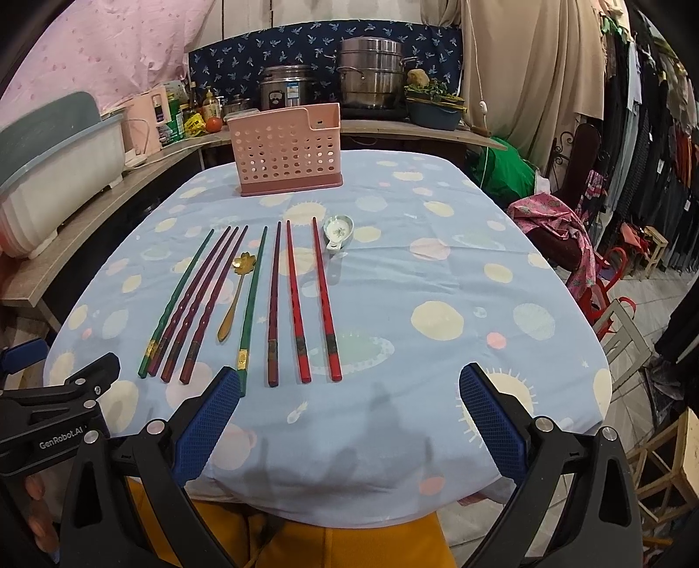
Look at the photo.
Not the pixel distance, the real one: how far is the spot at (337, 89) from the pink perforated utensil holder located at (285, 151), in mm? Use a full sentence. The spot at (337, 89) and the pink perforated utensil holder located at (285, 151) sit about 1117 millimeters from each other.
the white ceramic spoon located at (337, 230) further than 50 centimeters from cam No.
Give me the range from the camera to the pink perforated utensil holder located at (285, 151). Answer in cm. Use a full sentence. The pink perforated utensil holder located at (285, 151) has a depth from the camera of 39.3 centimeters.
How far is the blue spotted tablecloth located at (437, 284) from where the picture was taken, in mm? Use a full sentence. The distance from the camera to the blue spotted tablecloth located at (437, 284) is 264 millimeters.
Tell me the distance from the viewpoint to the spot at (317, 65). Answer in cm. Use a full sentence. Along the camera's viewing axis, the spot at (317, 65) is 99.9 centimeters out.
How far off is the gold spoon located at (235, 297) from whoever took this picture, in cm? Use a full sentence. The gold spoon located at (235, 297) appears at a camera distance of 25.6 centimeters.
